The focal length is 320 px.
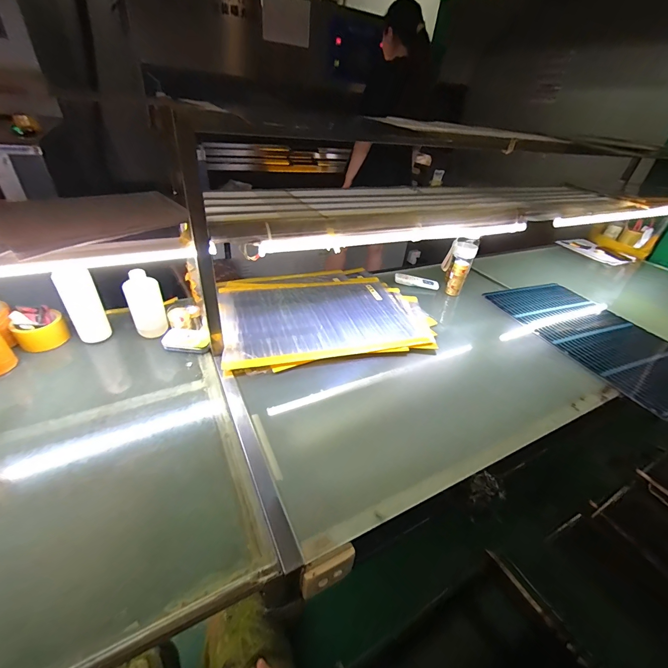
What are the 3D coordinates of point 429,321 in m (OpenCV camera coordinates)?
(0.294, -0.037, 0.997)

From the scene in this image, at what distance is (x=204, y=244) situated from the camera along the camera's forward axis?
2.120 feet

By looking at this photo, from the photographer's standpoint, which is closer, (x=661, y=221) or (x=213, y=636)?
(x=213, y=636)

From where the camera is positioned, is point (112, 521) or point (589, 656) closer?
point (112, 521)

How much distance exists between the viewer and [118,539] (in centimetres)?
46.7

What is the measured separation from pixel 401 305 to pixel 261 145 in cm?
145.3

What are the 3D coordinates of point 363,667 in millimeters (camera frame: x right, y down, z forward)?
(70, 789, 768)

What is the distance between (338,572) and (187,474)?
293 mm

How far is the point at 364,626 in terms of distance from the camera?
768 mm

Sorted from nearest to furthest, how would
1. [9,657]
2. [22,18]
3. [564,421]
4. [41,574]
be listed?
[9,657] < [41,574] < [564,421] < [22,18]

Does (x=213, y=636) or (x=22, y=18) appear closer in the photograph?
(x=213, y=636)

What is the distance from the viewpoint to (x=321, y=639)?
74.7cm

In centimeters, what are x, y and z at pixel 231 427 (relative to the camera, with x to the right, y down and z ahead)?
(-19.6, 17.9, 62.2)

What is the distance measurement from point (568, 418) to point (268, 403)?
0.754 metres

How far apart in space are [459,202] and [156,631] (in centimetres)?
118.9

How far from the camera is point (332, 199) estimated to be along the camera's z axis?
0.918 meters

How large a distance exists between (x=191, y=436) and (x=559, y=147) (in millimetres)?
1181

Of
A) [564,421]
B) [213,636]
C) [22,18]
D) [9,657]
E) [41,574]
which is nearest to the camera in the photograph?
[9,657]

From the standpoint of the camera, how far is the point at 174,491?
1.717ft

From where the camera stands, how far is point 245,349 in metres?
0.792

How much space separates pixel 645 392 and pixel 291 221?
0.977m

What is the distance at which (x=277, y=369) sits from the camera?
0.767 meters

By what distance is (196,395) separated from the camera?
675 millimetres
